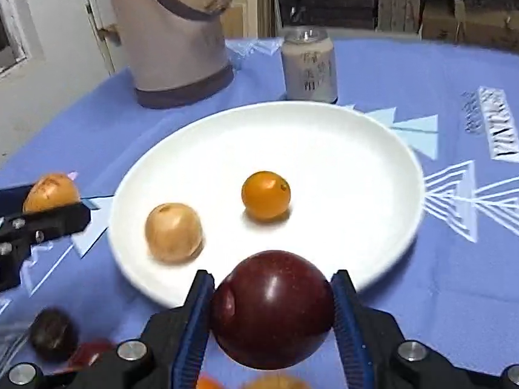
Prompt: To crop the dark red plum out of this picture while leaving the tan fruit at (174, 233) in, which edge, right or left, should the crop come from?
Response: right

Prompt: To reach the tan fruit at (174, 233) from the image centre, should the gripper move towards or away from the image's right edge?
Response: away from

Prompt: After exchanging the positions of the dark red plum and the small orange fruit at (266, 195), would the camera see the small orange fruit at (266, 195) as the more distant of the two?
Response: no

